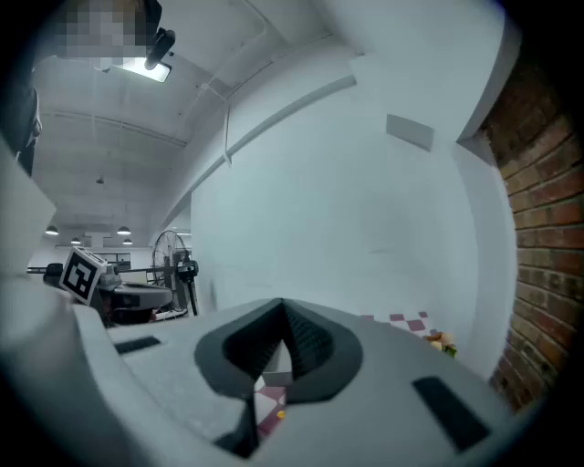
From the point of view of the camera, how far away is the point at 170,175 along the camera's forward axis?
2.076 metres

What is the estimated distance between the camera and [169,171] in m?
2.150

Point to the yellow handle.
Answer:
(280,415)

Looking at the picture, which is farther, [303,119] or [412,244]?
[303,119]

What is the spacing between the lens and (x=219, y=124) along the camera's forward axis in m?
1.209

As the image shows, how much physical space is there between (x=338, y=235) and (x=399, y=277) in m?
0.338

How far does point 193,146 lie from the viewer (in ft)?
5.045

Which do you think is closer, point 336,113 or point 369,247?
point 369,247

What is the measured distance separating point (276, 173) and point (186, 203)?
1807 millimetres

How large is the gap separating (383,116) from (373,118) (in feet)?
0.182

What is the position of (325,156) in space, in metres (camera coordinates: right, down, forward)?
(0.186, -0.416, 0.689)

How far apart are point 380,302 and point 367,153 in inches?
28.12

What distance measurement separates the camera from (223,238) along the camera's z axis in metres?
1.132

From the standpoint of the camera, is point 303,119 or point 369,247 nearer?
point 369,247

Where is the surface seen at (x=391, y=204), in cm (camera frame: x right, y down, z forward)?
(44.1, -12.1, 52.8)

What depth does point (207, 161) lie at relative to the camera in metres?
1.250

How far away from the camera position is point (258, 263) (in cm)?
91.4

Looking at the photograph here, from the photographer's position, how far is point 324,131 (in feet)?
2.267
